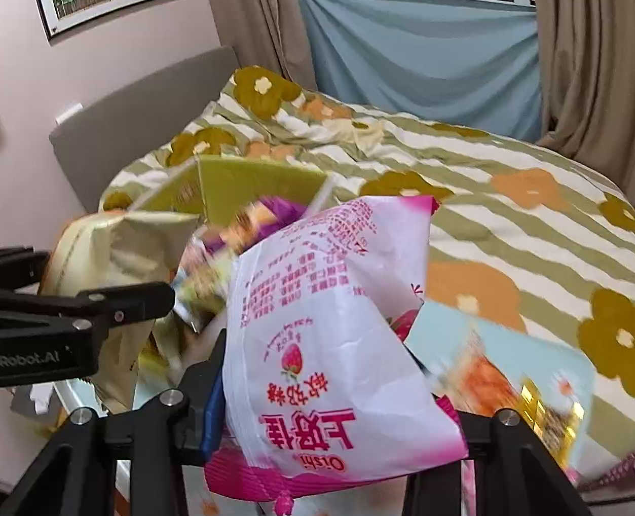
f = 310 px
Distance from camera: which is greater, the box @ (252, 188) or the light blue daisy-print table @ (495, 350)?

I think the box.

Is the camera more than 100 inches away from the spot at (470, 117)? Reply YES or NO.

NO

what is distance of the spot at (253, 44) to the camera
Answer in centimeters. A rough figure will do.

Roughly 130 centimeters from the viewpoint.

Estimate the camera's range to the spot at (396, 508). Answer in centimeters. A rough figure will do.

That's 21 centimeters.

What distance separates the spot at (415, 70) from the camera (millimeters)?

The camera is 1231 millimeters from the spot at (415, 70).

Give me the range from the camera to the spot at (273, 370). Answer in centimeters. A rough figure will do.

About 7 centimeters from the camera.

